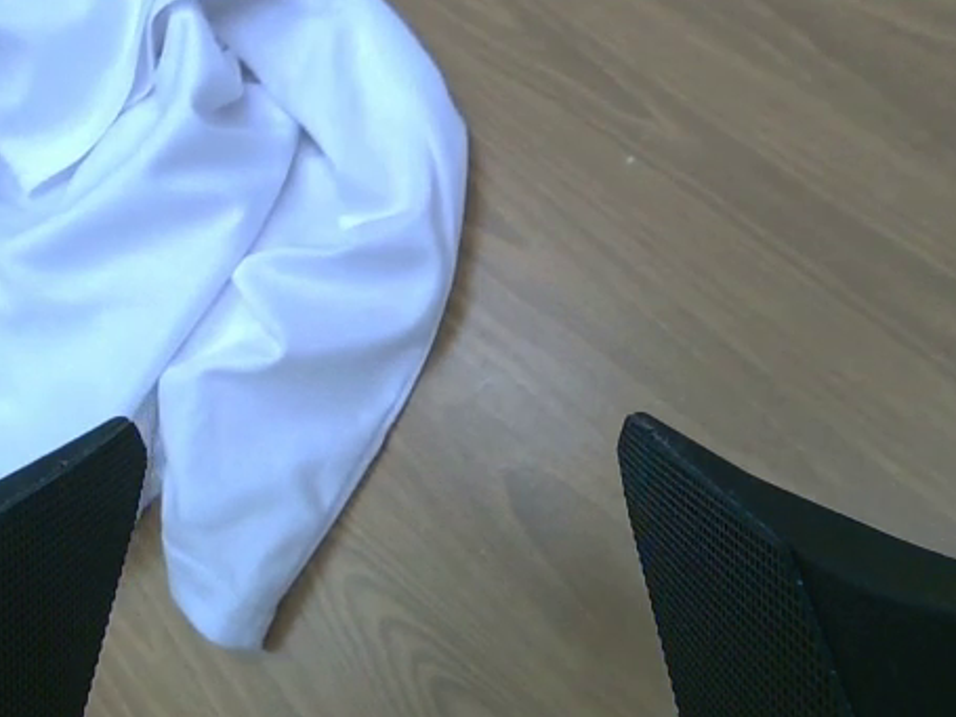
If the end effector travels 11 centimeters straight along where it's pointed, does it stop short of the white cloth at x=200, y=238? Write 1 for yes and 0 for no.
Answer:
1
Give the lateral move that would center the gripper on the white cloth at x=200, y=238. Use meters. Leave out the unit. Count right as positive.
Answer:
-0.071
